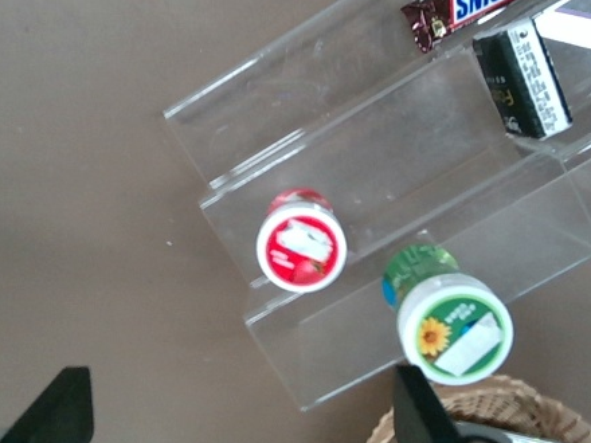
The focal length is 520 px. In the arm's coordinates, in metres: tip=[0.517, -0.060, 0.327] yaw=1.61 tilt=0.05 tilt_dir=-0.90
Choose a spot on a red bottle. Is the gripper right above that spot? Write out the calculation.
Red bottle: pixel (301, 242)
Going straight down, the gripper lands at: (272, 238)
Gap right in the picture ≈ 0.018 m
Gap up in the picture ≈ -0.003 m
Picture right, in the arm's axes = (cos(yaw), sin(yaw)) = (cos(1.61), sin(1.61)) = (-0.039, 0.999)
Picture up, in the arm's axes = (-sin(yaw), cos(yaw)) = (-0.999, -0.039)
Move = gap right × picture right + gap up × picture up = 0.018 × (-0.039, 0.999) + (-0.003) × (-0.999, -0.039) = (0.002, 0.018) m
Goal = tip + move = (0.517, -0.060) + (0.002, 0.018) = (0.519, -0.042) m
Length of the move = √(0.002² + 0.018²) = 0.018 m
Lined up (within 0.02 m)? 0.018 < 0.02, so yes
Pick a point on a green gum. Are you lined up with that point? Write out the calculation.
Green gum: pixel (449, 317)
Going straight down, the gripper lands at: (272, 238)
Gap right in the picture ≈ 0.090 m
Gap up in the picture ≈ -0.027 m
Picture right, in the arm's axes = (cos(yaw), sin(yaw)) = (cos(1.61), sin(1.61)) = (-0.039, 0.999)
Picture up, in the arm's axes = (-sin(yaw), cos(yaw)) = (-0.999, -0.039)
Move = gap right × picture right + gap up × picture up = 0.090 × (-0.039, 0.999) + (-0.027) × (-0.999, -0.039) = (0.023, 0.091) m
Goal = tip + move = (0.517, -0.060) + (0.023, 0.091) = (0.540, 0.031) m
Length of the move = √(0.023² + 0.091²) = 0.094 m
Lined up (within 0.02 m)? 0.094 ≥ 0.02, so no
